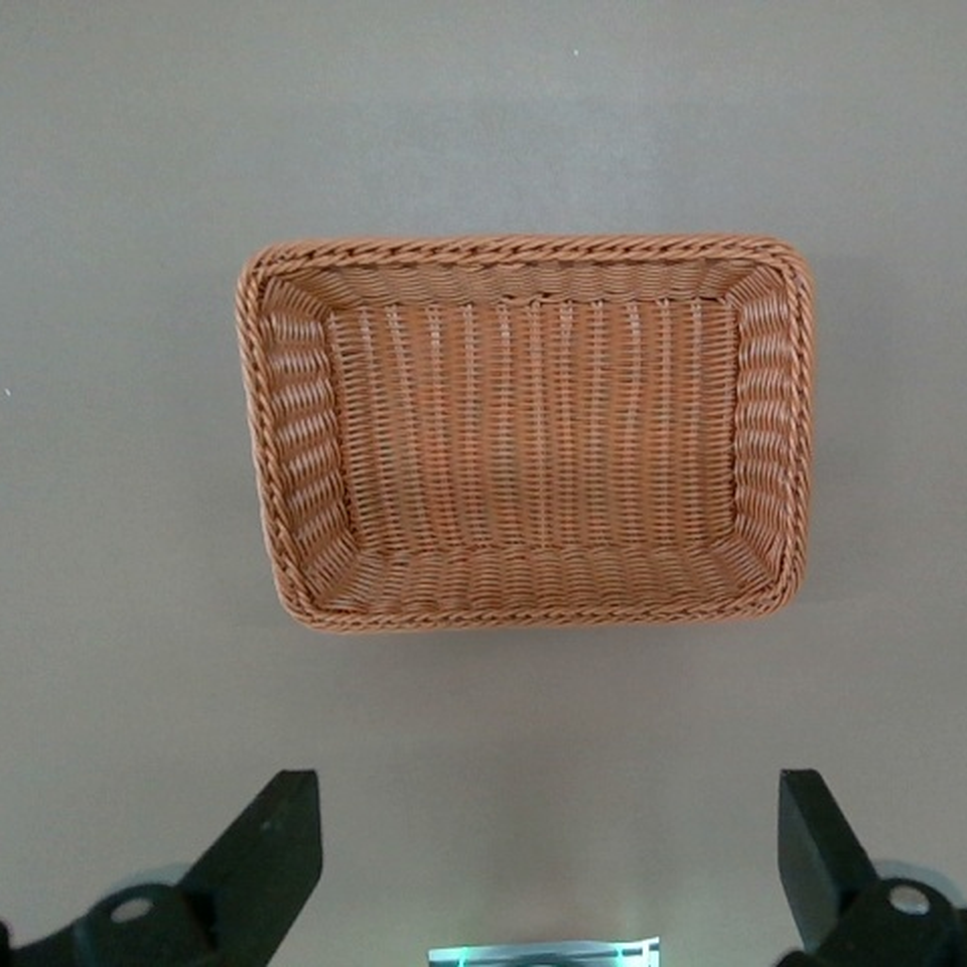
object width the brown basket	23.8 centimeters
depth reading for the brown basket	53.4 centimeters
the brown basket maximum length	33.7 centimeters
